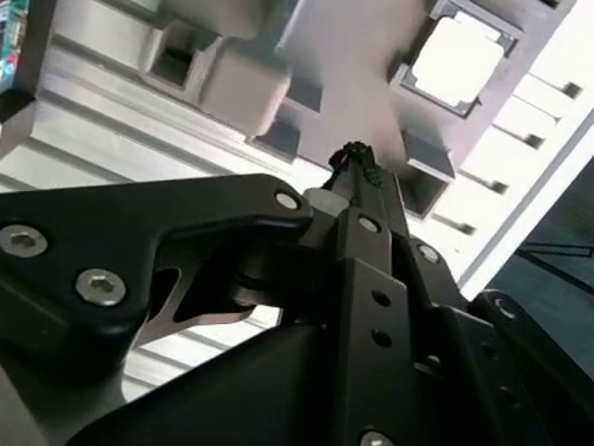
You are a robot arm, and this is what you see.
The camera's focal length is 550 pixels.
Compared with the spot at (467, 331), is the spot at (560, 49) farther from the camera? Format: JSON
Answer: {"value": true}
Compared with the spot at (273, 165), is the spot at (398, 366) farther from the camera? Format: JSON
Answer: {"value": false}
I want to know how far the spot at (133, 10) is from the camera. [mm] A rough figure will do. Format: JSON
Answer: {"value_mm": 338}
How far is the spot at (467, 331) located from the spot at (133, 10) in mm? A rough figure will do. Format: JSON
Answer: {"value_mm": 312}
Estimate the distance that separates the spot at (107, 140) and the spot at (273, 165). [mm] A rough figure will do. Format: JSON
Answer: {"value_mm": 116}
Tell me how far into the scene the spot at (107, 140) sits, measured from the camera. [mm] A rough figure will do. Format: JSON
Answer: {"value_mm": 385}
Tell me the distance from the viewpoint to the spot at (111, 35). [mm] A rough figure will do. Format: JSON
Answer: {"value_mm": 347}
